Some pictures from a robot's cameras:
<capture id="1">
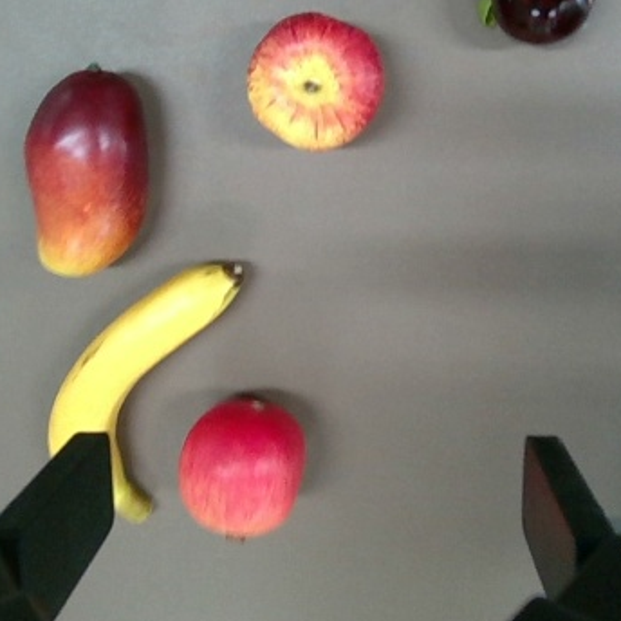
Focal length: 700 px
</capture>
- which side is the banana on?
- left
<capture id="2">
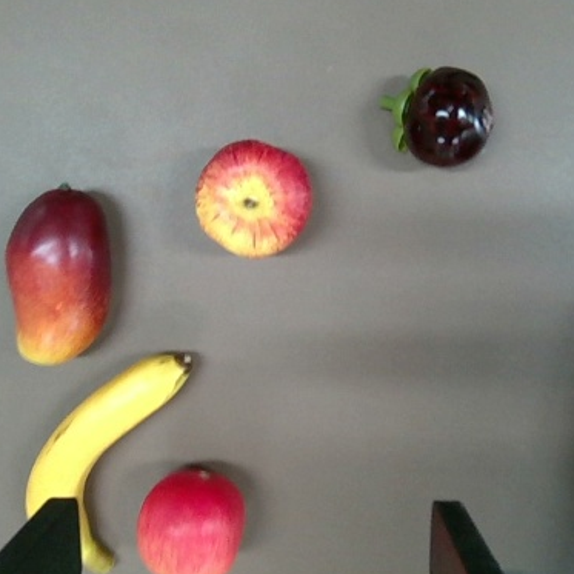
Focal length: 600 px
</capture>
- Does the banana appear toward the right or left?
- left
